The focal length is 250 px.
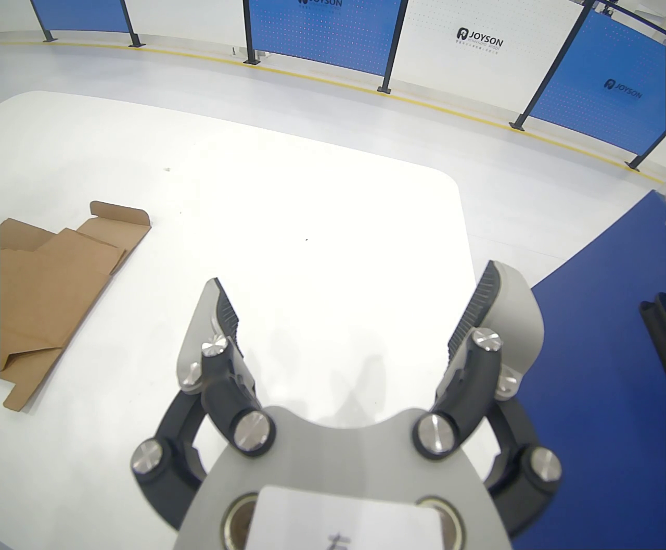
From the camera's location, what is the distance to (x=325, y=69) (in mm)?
2657

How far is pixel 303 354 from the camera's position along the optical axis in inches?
9.52

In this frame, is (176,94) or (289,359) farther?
(176,94)

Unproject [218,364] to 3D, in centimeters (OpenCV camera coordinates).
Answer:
(-3.9, 3.3, 7.8)

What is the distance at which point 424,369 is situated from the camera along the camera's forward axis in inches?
9.86

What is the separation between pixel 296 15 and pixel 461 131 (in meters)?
1.99

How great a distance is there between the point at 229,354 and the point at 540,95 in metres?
3.48

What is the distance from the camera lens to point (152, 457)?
0.197 feet

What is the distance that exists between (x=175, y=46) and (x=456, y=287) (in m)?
4.08

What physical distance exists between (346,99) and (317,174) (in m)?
2.50

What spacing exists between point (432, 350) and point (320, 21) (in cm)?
321.7

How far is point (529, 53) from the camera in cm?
215.7

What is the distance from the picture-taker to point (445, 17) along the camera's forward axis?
215.4cm

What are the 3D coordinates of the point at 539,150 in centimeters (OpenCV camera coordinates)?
(197.8, -110.2, 241.7)

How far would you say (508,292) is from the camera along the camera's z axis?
3.10 inches

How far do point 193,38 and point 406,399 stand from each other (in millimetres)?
3953

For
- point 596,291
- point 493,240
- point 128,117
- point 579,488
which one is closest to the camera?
point 579,488

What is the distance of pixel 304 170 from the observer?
42.4 centimetres

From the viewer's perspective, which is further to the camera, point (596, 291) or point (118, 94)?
point (118, 94)

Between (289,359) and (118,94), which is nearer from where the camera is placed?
(289,359)

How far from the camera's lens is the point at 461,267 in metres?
0.34

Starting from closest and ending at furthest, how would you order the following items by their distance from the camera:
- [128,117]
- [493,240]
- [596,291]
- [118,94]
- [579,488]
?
1. [579,488]
2. [596,291]
3. [128,117]
4. [493,240]
5. [118,94]

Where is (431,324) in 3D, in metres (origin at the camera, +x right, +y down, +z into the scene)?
(0.104, 0.072, 0.283)
